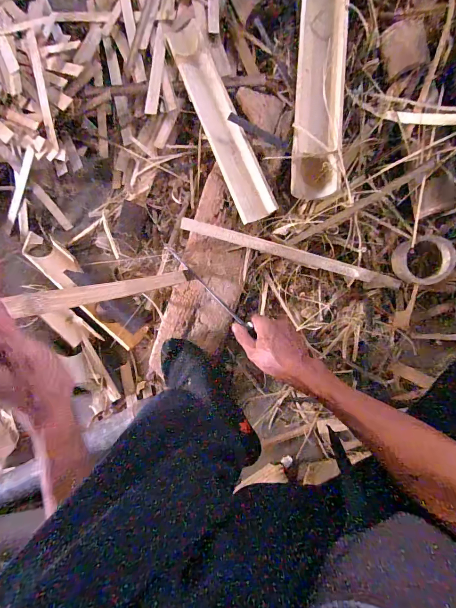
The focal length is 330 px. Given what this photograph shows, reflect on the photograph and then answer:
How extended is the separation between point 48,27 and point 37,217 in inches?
14.59

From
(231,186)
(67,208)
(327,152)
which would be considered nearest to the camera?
(327,152)

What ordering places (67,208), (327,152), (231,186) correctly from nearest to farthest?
(327,152), (231,186), (67,208)

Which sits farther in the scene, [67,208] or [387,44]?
[67,208]

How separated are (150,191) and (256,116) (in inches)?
8.98

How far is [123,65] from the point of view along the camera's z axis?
0.626 meters

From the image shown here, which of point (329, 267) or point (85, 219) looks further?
point (85, 219)

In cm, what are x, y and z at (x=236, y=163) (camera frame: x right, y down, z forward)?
(1.5, -24.0, 56.4)

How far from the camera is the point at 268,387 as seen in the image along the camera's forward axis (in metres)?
0.616

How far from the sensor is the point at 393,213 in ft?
1.755

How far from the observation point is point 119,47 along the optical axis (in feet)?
2.051

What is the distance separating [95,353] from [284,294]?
0.390 metres

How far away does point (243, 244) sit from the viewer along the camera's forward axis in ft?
1.844

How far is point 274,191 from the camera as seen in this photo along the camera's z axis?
55.9 cm

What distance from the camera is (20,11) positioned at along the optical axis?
25.95 inches

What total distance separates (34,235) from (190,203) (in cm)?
33.2

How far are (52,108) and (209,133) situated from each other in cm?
28.1

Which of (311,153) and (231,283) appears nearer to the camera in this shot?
(311,153)

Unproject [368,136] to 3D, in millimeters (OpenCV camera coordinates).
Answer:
(228, -271, 536)

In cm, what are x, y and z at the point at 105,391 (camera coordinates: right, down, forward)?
(-24.4, 17.6, 66.0)

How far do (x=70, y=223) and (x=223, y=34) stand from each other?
456 millimetres

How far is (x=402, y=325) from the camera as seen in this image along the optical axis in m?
0.555

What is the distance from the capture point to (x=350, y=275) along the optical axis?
0.555 m
